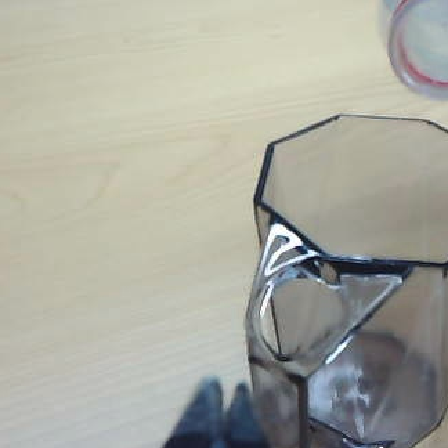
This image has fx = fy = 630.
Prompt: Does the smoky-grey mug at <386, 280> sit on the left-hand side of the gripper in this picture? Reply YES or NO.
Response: NO

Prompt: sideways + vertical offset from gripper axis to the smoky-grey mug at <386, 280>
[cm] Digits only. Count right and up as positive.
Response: (3.4, -2.6)

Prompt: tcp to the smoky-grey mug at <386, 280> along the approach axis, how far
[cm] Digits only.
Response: 6.0

